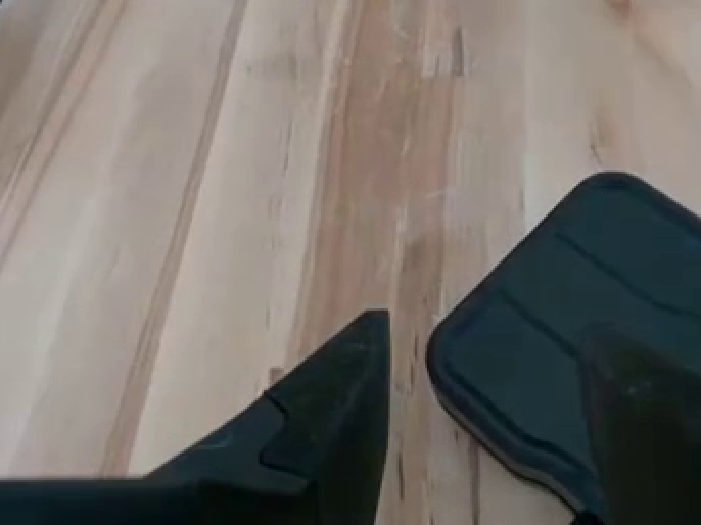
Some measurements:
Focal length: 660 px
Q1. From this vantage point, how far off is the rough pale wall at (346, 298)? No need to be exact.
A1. There isn't a rough pale wall in this view.

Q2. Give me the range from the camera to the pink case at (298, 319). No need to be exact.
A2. This image doesn't seem to have a pink case in it.

